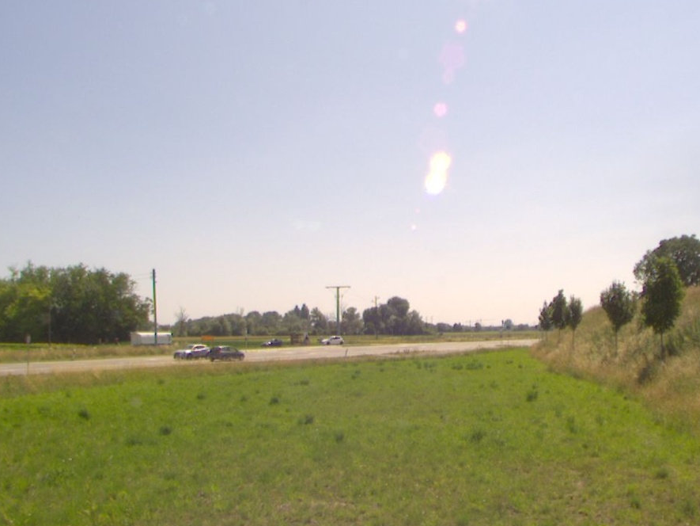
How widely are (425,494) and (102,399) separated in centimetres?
2709

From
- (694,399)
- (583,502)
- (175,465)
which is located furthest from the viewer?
(694,399)

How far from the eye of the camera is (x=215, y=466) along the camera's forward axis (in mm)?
20110

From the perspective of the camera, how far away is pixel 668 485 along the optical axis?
17.6m

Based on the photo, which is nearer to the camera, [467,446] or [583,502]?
[583,502]

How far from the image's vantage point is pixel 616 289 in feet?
170

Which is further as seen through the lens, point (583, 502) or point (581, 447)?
point (581, 447)

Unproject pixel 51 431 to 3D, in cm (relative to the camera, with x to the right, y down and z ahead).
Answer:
(-1100, 599, 2860)

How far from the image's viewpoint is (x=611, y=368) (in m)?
45.7

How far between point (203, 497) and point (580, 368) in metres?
38.9

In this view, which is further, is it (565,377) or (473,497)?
(565,377)

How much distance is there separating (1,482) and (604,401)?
2705 cm

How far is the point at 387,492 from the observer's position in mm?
17165

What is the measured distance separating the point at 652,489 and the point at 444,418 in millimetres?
14182

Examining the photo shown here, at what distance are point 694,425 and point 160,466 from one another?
16759 mm

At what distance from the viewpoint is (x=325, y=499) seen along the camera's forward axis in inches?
649

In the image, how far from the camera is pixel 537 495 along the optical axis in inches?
648

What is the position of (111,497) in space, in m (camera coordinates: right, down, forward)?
(-5.18, 4.90, 16.69)

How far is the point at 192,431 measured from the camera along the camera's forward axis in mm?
26187

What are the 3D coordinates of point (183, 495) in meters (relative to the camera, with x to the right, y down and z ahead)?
(-3.62, 4.86, 16.64)

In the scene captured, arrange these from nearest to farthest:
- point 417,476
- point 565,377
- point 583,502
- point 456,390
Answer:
1. point 583,502
2. point 417,476
3. point 456,390
4. point 565,377

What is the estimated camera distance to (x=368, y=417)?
31.0 meters

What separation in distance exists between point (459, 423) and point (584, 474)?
10689 mm
